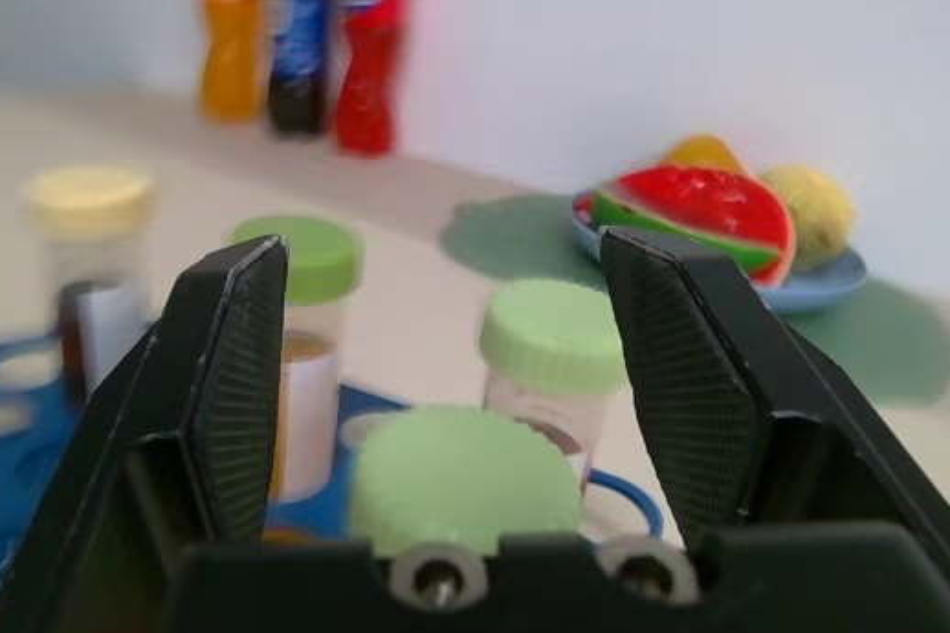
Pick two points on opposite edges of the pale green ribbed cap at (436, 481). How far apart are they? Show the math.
Real span ≈ 3.1 cm
Endpoints: (352, 483), (575, 479)
Apparent span = √((575 − 352)² + (483 − 479)²) = 223 px
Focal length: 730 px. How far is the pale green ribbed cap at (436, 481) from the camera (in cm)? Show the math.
Depth = focal length × real span / apparent span = 730 × 3.1 / 223 = 10.1 cm
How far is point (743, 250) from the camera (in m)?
0.44
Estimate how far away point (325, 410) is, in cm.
19.8
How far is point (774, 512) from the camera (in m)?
0.07
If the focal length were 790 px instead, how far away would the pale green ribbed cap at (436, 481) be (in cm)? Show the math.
Depth = focal length × real span / apparent span = 790 × 3.1 / 223 = 11.0 cm
